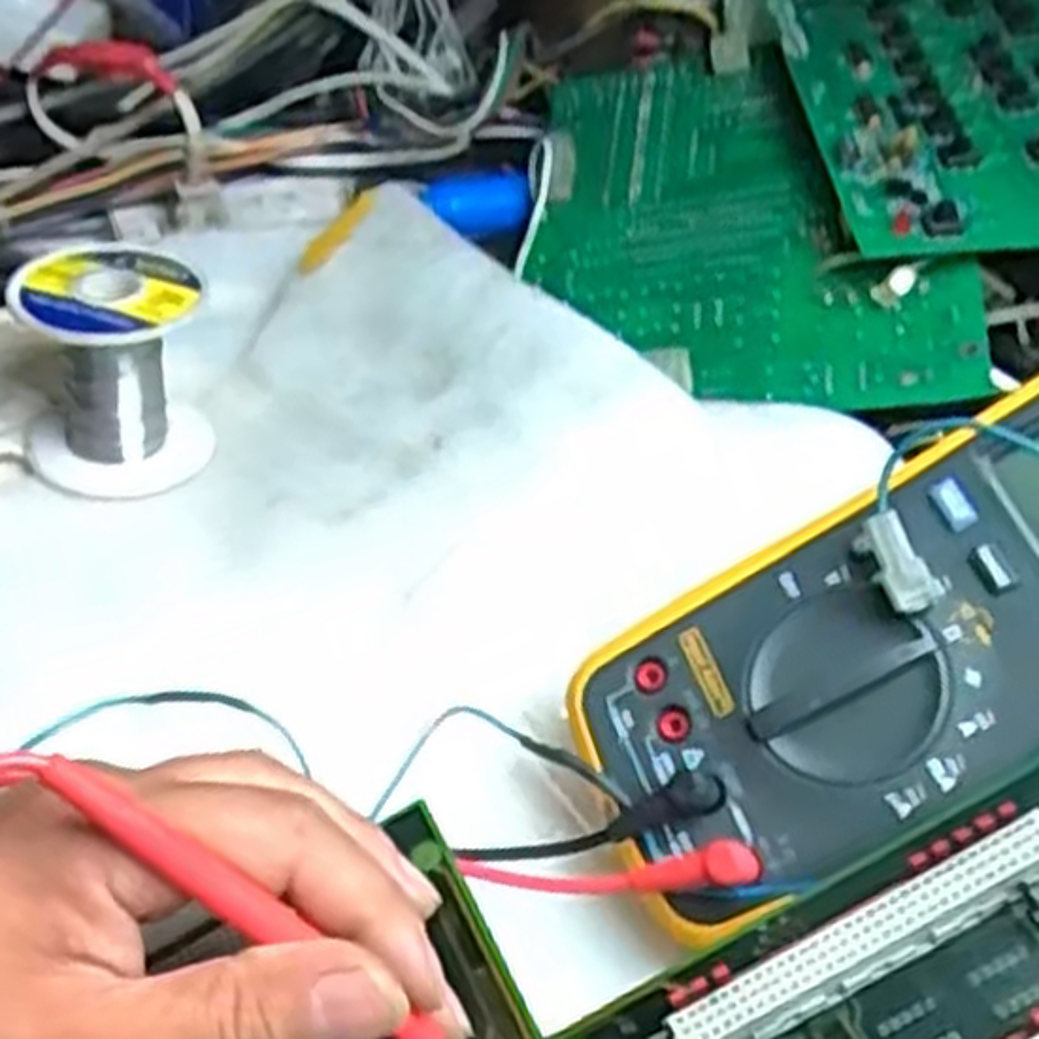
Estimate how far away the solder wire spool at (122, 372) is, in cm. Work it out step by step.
Endpoints: (109, 242), (109, 500)
Physical span ≈ 8.9 cm
Apparent span = 500 − 242 = 258 px
Focal length ≈ 1390 px
Distance from the camera = focal length × physical span ÷ apparent span = 1390 × 8.9 ÷ 258 = 47.9 cm
